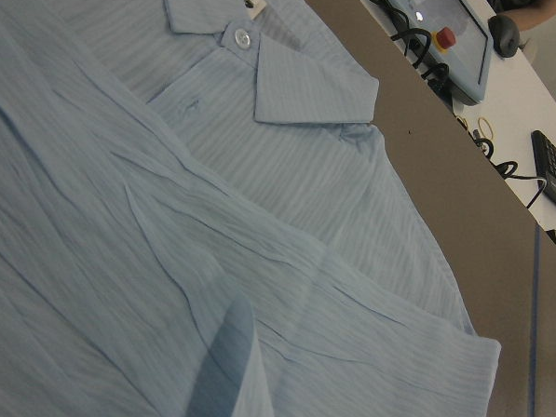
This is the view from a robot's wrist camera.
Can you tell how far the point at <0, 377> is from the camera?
Close to 140 mm.
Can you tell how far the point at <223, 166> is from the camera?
Close to 229 mm.
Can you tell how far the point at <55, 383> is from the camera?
Close to 149 mm.
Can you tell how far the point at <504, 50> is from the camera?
Close to 903 mm.
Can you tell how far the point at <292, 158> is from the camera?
Close to 263 mm.
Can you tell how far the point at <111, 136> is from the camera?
Close to 193 mm.
